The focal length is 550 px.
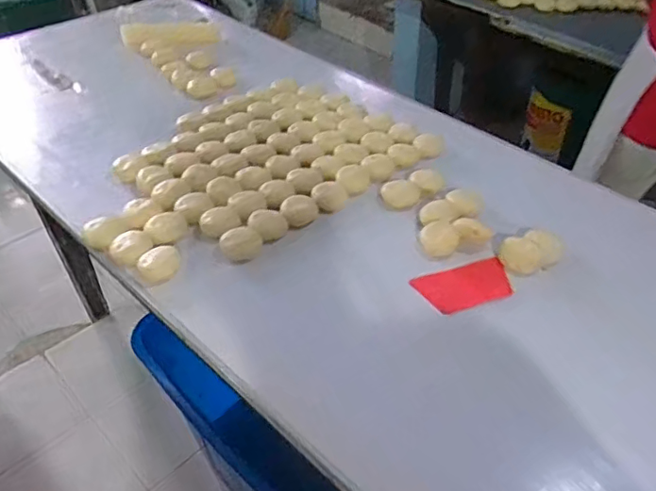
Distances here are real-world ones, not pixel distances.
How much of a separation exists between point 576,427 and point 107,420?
1.306 meters

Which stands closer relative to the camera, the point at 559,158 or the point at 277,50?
the point at 277,50

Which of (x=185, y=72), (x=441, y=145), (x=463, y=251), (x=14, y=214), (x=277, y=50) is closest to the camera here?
(x=463, y=251)

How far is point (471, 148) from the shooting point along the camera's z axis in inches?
50.73

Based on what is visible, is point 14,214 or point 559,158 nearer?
point 559,158

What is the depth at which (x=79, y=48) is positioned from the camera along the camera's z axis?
1.571m

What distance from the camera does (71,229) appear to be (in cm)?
104.3

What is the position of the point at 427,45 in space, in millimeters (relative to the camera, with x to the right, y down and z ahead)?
(408, -822, 2214)

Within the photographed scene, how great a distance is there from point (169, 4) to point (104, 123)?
765 mm

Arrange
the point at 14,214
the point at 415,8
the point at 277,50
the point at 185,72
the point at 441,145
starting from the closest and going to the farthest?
the point at 441,145 < the point at 185,72 < the point at 277,50 < the point at 415,8 < the point at 14,214

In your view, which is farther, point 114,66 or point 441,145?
point 114,66

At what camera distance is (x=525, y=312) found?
2.574 ft

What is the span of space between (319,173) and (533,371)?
20.88 inches

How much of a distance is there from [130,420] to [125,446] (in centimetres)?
7.7

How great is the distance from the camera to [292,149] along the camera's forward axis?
1142 millimetres

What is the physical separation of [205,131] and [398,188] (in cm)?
44.2

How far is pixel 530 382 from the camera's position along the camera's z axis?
0.767m

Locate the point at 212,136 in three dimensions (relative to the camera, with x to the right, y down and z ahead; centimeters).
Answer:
(-24.0, -23.0, 116.7)

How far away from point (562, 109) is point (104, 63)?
1.499m

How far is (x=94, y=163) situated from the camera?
3.843 ft

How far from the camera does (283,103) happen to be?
127.1cm

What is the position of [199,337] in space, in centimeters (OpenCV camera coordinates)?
(-19.0, 13.8, 83.2)

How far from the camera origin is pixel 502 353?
0.795 meters
